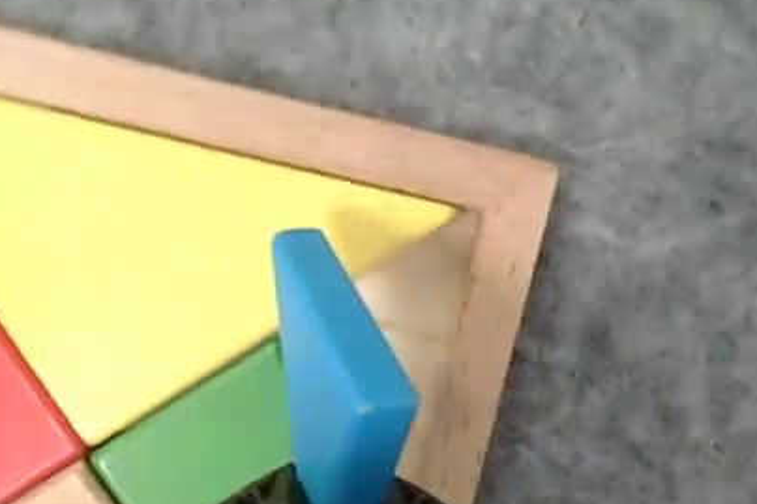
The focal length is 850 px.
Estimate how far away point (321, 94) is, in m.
0.14
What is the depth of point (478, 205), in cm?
13.3
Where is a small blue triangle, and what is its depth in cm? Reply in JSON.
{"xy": [353, 478], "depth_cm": 10.7}
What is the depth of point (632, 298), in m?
0.14
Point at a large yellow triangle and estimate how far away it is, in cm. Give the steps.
Location: (111, 244)
Edges: (73, 423), (143, 134)
Size in the image = √((143 − 73)² + (423 − 134)²) = 297 px
True size ≈ 4.8 cm
Depth = focal length × true size ÷ size in the image = 850 × 4.8 ÷ 297 = 13.7 cm
